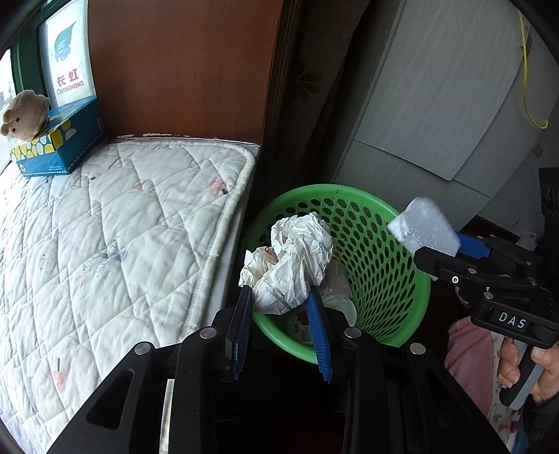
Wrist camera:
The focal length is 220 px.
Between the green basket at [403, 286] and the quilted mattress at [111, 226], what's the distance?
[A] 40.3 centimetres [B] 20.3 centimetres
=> [A] 40.3 centimetres
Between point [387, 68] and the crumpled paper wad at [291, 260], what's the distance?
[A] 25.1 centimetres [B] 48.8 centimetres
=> [B] 48.8 centimetres
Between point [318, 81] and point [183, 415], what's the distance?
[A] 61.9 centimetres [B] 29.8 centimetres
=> [A] 61.9 centimetres
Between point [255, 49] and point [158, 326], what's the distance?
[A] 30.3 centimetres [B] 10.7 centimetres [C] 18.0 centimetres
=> [A] 30.3 centimetres
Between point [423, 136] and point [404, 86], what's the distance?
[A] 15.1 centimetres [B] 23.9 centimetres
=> [A] 15.1 centimetres
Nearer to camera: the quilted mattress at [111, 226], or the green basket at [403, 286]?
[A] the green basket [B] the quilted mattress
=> [B] the quilted mattress
